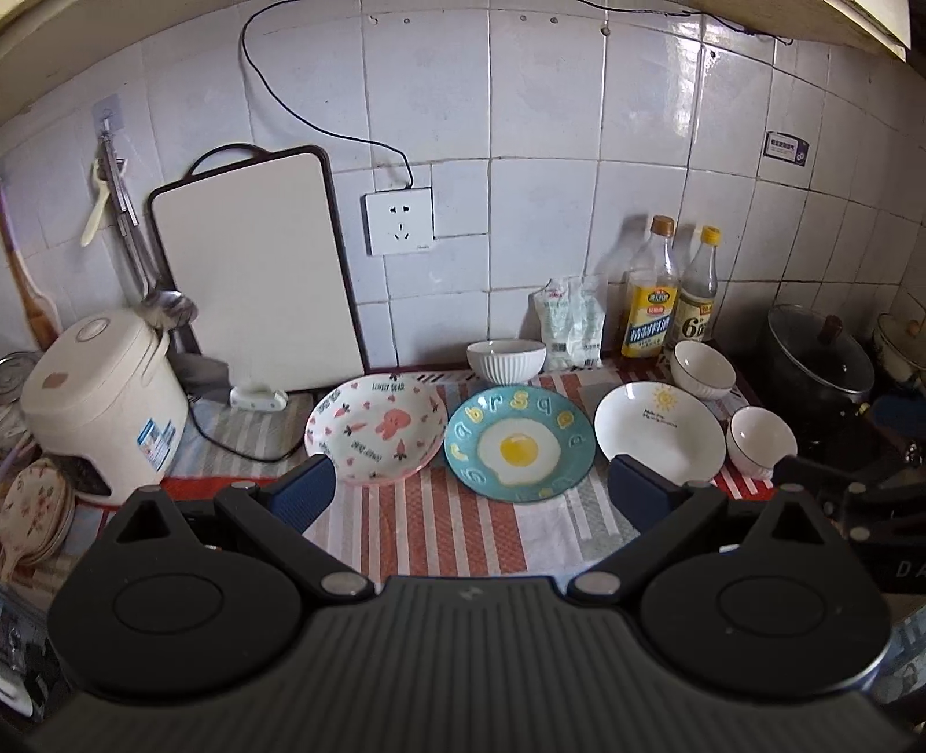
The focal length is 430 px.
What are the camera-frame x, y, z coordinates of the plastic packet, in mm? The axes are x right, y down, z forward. (163, -79, 658)
